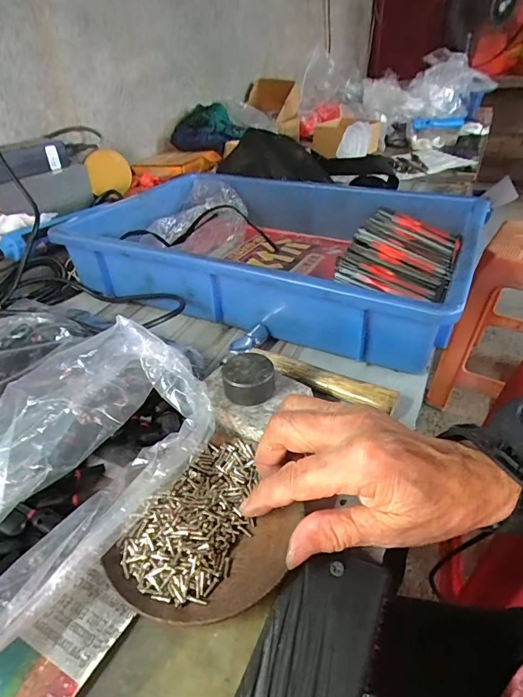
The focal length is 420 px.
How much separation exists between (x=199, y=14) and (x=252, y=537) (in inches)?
41.83

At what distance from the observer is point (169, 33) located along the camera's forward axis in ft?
2.671

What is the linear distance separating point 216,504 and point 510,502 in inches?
6.37

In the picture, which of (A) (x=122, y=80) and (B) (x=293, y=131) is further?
(B) (x=293, y=131)

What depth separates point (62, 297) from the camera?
0.499 m

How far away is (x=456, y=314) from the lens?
0.303m

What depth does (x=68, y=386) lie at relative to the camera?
27.0 centimetres

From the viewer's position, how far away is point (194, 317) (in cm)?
44.9

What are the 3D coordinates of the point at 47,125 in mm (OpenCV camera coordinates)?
(-333, -348, 652)

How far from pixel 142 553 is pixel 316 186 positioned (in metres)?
0.512

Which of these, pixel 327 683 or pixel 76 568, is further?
pixel 76 568

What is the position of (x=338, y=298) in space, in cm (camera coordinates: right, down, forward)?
(6.3, -4.0, 33.8)

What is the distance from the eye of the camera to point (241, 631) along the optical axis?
208mm

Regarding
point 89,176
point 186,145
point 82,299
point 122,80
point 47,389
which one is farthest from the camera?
point 186,145

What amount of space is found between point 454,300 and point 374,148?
100.2 centimetres

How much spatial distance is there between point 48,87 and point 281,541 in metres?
0.726

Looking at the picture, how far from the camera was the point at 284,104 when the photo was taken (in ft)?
3.779

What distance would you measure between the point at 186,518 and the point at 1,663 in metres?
0.105

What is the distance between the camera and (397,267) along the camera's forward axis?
448 millimetres

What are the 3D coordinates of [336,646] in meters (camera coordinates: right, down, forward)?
(0.035, 0.138, 0.194)

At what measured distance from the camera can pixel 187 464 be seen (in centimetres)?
27.2

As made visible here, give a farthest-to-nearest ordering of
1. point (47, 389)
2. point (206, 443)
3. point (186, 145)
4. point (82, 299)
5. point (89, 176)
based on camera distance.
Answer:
point (186, 145), point (89, 176), point (82, 299), point (206, 443), point (47, 389)
